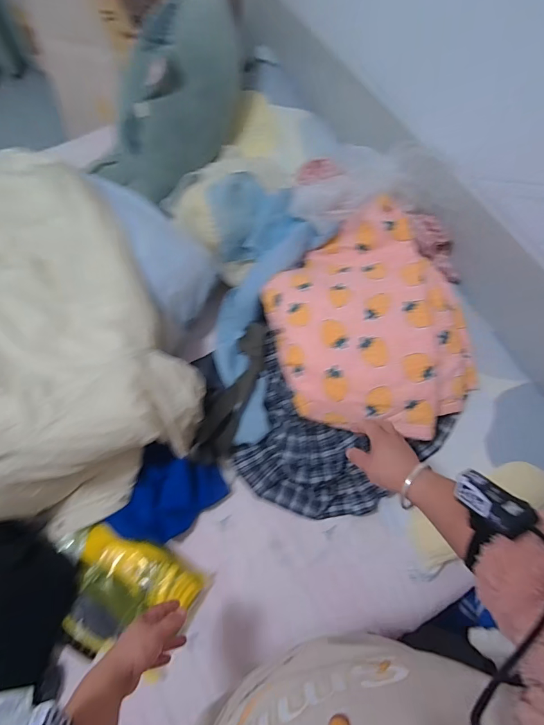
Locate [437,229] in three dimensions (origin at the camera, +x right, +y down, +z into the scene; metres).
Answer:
(0.331, -0.257, 0.797)

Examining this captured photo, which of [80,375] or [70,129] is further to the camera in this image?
[70,129]

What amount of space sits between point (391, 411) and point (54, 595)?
695 millimetres

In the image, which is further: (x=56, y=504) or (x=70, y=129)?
(x=70, y=129)

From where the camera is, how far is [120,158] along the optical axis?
0.993 metres

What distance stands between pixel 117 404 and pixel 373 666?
51.4cm

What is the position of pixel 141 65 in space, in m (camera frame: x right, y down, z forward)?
(-0.256, -0.579, 0.847)

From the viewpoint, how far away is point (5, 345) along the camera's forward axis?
2.159ft

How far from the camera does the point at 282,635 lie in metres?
0.678

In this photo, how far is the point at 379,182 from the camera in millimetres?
790

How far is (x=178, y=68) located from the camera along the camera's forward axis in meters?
0.839

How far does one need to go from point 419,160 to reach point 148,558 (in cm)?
92.3

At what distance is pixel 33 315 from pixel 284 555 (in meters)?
0.642

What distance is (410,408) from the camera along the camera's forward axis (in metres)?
0.672

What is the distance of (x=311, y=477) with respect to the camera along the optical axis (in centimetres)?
75.8

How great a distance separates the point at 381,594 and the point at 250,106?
3.748 ft

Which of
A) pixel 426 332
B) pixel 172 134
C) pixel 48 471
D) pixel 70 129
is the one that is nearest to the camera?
pixel 48 471

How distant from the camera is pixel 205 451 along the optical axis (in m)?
0.736

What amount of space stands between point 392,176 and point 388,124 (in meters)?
0.131

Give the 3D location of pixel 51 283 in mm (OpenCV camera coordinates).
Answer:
(-400, -137, 742)

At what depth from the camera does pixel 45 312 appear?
0.715m

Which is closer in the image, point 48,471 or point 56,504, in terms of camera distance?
point 48,471

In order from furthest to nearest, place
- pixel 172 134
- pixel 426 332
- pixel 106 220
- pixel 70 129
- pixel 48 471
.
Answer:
pixel 70 129 → pixel 172 134 → pixel 106 220 → pixel 426 332 → pixel 48 471
